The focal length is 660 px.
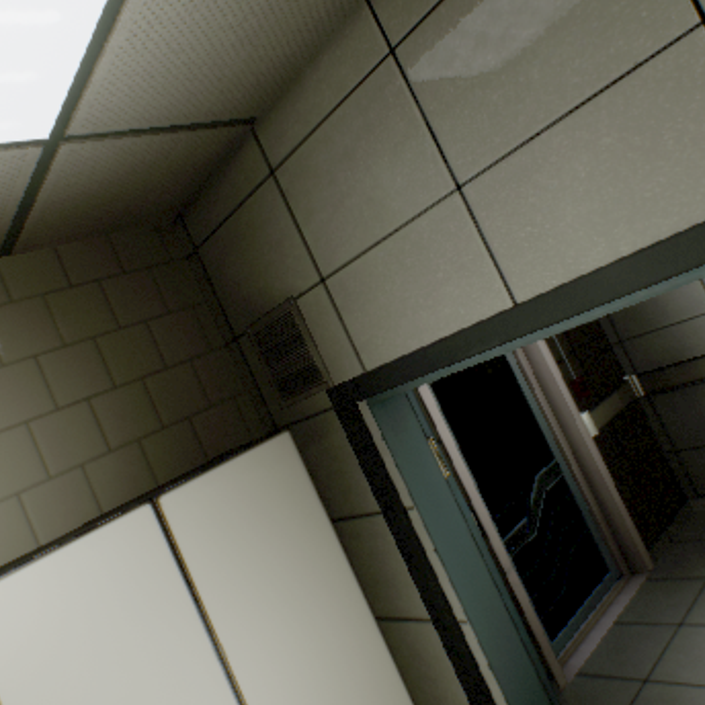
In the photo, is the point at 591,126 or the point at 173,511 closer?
the point at 591,126

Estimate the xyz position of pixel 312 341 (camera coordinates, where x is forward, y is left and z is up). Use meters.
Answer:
(2.80, 0.16, 0.06)

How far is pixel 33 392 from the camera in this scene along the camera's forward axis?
283cm

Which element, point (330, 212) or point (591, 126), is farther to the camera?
point (330, 212)

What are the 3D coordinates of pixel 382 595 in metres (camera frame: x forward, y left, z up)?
(3.07, -0.14, -1.08)

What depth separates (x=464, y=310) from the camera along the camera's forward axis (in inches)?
84.5

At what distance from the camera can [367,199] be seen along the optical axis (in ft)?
7.54

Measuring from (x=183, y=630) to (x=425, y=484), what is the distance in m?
1.03

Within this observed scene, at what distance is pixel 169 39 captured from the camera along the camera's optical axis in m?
1.81

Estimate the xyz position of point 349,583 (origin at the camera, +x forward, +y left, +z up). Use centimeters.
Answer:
(270, 0, -90)

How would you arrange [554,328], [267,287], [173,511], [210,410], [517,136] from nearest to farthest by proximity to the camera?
[517,136] < [554,328] < [173,511] < [267,287] < [210,410]

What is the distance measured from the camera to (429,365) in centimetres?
234

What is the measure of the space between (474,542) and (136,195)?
6.73 feet

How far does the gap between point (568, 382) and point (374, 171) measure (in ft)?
10.4

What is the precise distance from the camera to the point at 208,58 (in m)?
1.99

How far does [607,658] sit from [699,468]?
1878 millimetres

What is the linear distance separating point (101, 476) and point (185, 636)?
876 mm

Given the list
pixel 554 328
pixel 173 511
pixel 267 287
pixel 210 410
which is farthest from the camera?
pixel 210 410

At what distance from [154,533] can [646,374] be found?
4132mm

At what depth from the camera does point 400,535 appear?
279 centimetres

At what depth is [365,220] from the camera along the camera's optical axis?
2.34 meters

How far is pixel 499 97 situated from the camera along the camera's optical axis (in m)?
1.78

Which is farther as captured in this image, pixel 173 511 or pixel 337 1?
pixel 173 511
